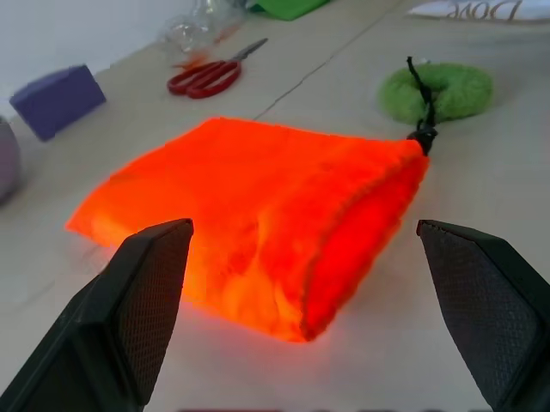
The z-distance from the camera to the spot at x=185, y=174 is 22.8 centimeters.
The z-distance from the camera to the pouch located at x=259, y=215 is 16.5 centimeters.
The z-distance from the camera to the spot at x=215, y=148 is 25.1 centimeters.
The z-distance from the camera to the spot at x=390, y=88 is 25.3 centimeters.
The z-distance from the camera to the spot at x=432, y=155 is 21.7 centimeters.
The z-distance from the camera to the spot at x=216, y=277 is 15.0 centimeters.
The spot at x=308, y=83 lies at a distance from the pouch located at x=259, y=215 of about 22.5 centimeters.
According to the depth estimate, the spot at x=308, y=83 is 34.5 centimeters from the camera.
